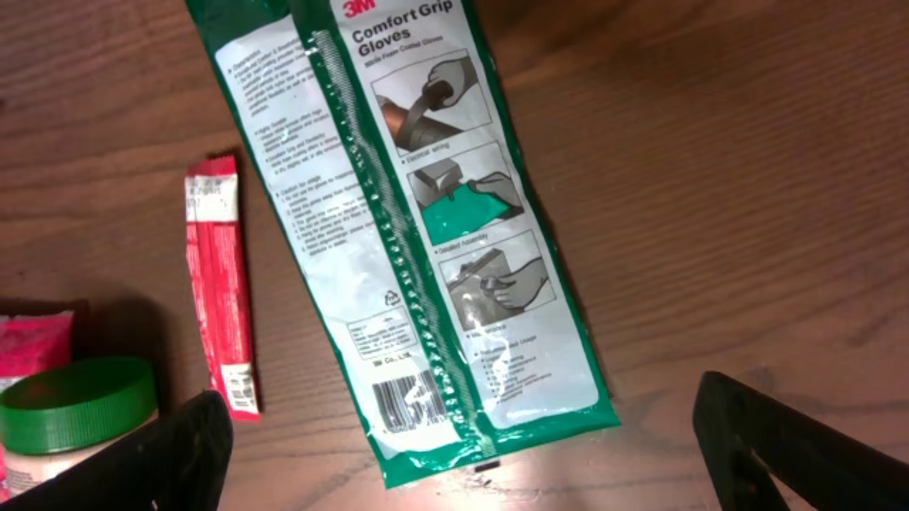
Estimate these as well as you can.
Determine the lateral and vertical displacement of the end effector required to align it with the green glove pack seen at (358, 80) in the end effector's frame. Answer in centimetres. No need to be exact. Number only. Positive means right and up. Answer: (-5, 5)
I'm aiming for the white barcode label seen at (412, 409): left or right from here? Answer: left
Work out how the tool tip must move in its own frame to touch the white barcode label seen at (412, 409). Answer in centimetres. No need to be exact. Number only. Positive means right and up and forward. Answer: (-2, -11, 12)
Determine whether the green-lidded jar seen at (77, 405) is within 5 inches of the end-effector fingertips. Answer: no
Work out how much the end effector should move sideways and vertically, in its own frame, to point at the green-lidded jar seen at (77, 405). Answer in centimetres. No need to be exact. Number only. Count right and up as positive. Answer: (-18, -9)
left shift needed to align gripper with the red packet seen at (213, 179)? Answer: yes
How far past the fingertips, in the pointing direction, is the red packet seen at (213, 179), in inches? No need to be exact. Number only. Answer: 7
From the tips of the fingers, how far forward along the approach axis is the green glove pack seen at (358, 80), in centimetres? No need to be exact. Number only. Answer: 17
